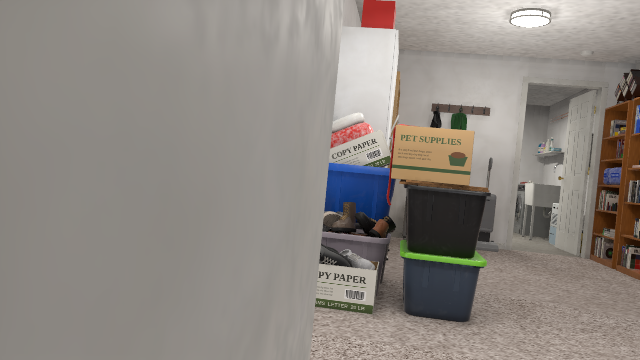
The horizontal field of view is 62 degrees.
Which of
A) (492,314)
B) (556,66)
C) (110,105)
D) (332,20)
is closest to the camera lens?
(110,105)

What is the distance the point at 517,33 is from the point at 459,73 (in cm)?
110.9

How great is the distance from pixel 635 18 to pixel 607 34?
1.760 feet

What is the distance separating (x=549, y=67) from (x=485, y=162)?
1357 mm

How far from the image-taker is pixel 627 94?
5.871 metres

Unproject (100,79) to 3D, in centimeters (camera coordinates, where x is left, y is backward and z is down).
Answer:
(3.9, -9.4, -1.8)

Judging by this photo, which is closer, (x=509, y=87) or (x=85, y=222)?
(x=85, y=222)

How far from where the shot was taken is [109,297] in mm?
104

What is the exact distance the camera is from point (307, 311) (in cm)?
36.6

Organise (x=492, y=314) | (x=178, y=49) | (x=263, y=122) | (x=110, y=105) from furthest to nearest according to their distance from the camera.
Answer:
1. (x=492, y=314)
2. (x=263, y=122)
3. (x=178, y=49)
4. (x=110, y=105)

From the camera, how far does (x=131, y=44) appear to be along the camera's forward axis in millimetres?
103

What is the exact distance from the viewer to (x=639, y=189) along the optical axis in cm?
522.3

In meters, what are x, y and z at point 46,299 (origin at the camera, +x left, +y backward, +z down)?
(0.044, -0.085, 0.019)

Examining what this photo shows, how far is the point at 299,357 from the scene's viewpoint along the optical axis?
1.151ft

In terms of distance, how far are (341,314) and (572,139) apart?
17.878 feet

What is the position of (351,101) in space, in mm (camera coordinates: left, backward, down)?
(-236, -3990, -588)

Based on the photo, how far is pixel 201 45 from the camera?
0.451ft

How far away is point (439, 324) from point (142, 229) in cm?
281.2

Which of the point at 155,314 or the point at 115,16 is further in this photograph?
the point at 155,314

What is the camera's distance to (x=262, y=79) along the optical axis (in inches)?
7.77

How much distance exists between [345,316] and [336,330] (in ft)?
0.865

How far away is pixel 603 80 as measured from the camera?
630.1 cm

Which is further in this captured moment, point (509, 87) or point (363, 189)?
point (509, 87)
